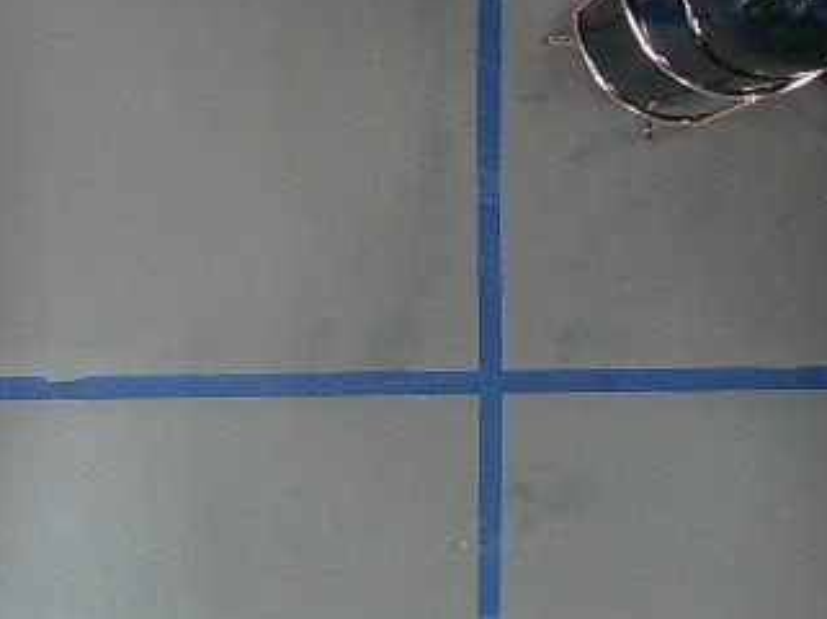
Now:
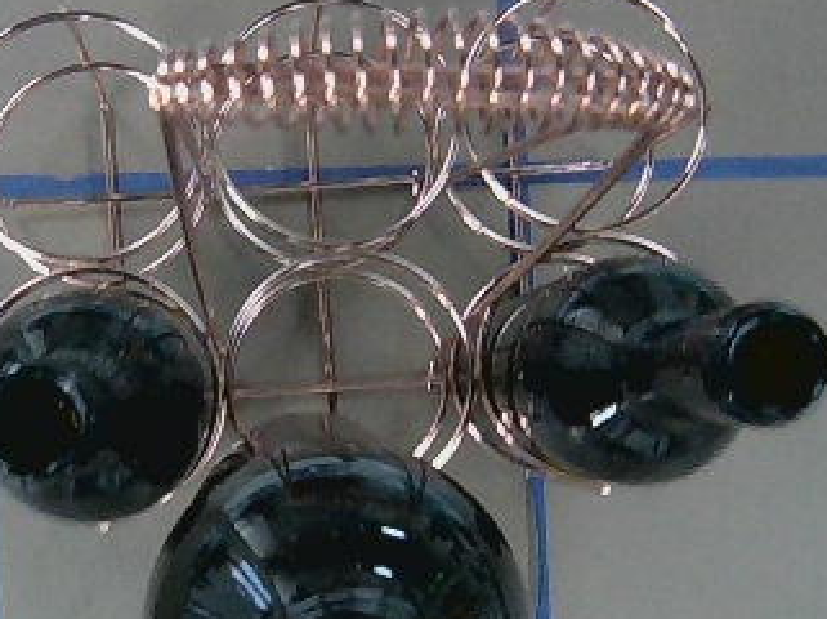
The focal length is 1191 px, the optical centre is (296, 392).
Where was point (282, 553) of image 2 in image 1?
moved
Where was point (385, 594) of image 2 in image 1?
moved
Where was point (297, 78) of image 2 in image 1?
out of view
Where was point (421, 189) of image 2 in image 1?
out of view
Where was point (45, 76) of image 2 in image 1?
out of view
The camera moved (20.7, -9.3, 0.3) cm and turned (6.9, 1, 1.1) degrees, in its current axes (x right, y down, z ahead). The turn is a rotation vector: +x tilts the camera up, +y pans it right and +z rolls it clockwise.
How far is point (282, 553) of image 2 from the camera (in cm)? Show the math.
Same point in image 1: it moved, so can't triangulate
Depth by eye ≈ 20.7 cm
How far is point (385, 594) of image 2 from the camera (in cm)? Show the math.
Same point in image 1: it moved, so can't triangulate
Depth by eye ≈ 19.7 cm
